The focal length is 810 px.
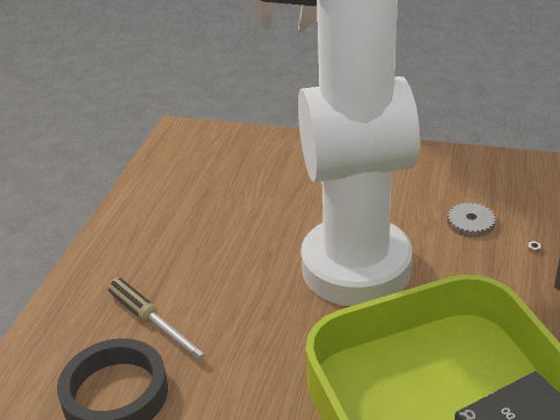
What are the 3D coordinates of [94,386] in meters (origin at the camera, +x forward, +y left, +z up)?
(0.786, 0.177, -0.168)

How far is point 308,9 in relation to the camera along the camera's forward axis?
3.675 ft

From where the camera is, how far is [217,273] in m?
0.904

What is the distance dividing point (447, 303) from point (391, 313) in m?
0.063

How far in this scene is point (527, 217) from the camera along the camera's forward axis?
3.122ft

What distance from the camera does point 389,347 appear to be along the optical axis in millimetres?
799

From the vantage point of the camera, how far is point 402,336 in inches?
31.87

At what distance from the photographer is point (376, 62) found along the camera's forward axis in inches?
27.69

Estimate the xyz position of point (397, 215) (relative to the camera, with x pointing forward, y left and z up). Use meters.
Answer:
(0.969, -0.140, -0.006)

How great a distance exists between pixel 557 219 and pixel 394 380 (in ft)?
1.047

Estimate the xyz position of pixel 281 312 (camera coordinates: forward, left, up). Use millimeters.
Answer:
(850, -2, -106)

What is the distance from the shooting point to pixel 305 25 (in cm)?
116.2

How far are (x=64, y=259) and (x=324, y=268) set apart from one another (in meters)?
0.306

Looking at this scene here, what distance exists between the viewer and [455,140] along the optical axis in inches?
110.40

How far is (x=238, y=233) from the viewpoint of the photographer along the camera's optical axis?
95.8 cm

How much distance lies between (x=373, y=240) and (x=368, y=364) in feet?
0.414
